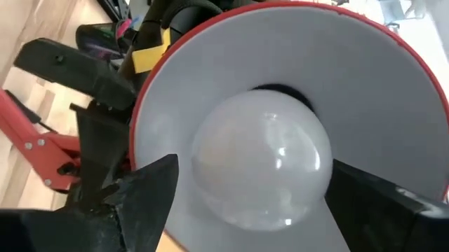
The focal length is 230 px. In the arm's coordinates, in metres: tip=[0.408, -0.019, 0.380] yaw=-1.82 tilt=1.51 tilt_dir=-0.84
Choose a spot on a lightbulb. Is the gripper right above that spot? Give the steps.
Lightbulb: pixel (261, 169)
Going straight down, the gripper lands at: (248, 165)
Offset right in the image ≈ -0.019 m (as if seen from straight overhead; perspective puts the point's pixel right of the landing spot)
Offset up in the image ≈ -0.011 m
Image right, in the arm's axes = (cos(yaw), sin(yaw)) = (cos(-1.82), sin(-1.82)) = (-0.247, -0.969)
Image up, in the arm's axes = (-sin(yaw), cos(yaw)) = (0.969, -0.247)
Move = offset right · image right + offset up · image up = -0.019 · (-0.247, -0.969) + (-0.011) · (0.969, -0.247) = (-0.006, 0.021) m
Target = tip + move = (0.408, -0.019) + (-0.006, 0.021) = (0.402, 0.002) m
Length of the move = √((-0.006)² + 0.021²) = 0.022 m
Lined up (within 0.02 m)? 0.022 ≥ 0.02, so no
